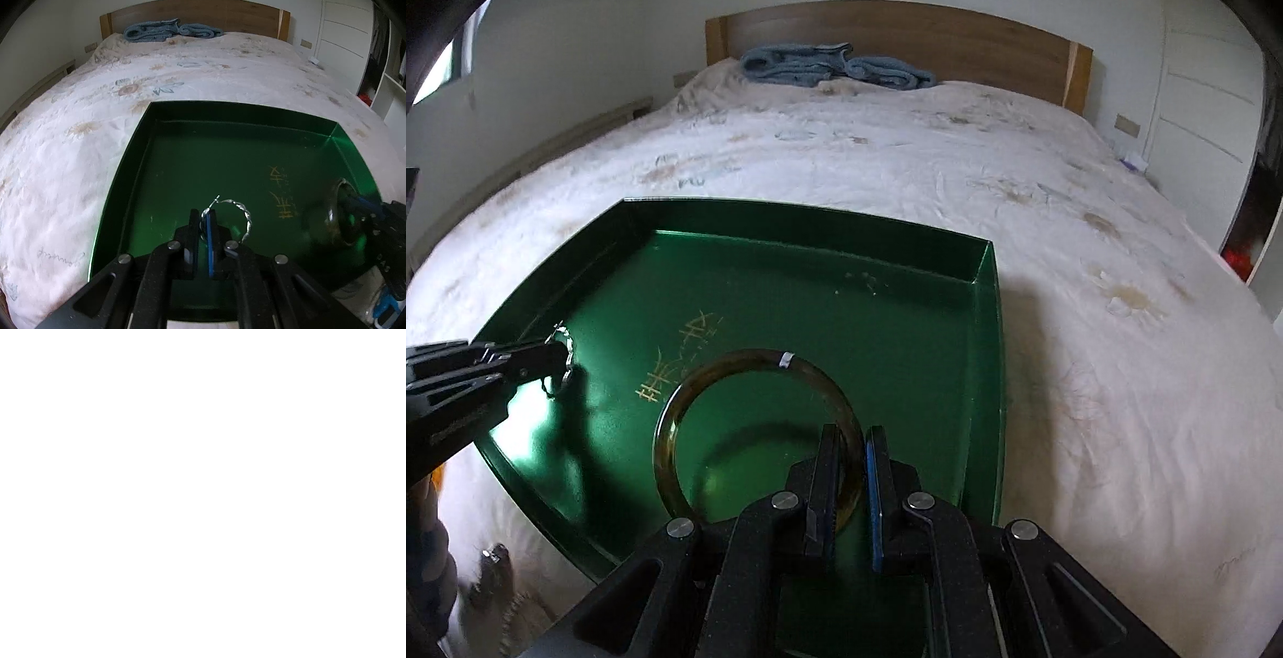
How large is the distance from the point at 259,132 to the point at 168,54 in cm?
66.5

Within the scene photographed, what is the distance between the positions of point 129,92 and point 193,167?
26.0 centimetres

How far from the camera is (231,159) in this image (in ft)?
0.57

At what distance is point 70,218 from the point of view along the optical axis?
0.12 m

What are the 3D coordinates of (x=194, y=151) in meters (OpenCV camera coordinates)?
(-0.010, -0.015, 0.180)

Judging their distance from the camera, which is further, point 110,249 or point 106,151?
point 106,151

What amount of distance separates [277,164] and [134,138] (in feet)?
0.52

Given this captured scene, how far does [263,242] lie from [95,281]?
0.396 feet

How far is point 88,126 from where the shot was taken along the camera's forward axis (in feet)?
0.73

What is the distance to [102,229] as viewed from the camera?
0.09m

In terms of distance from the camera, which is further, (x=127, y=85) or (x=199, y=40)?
(x=199, y=40)

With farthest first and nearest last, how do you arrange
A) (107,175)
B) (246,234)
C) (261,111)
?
(261,111) > (107,175) > (246,234)

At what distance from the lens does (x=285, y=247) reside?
10.9 centimetres

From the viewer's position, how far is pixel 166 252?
0.224 feet

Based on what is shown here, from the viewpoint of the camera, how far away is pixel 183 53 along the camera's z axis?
0.63 m

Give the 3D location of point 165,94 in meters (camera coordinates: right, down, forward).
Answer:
(-0.070, -0.136, 0.282)

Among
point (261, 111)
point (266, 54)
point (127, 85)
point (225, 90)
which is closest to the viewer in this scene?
point (261, 111)

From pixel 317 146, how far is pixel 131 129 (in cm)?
27.3

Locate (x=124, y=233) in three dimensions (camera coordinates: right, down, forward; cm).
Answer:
(-6.6, 5.7, 11.5)

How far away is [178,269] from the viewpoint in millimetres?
63

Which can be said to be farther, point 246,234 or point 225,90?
point 225,90

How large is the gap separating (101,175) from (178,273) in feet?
0.47

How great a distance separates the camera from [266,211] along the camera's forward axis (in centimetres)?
13.2
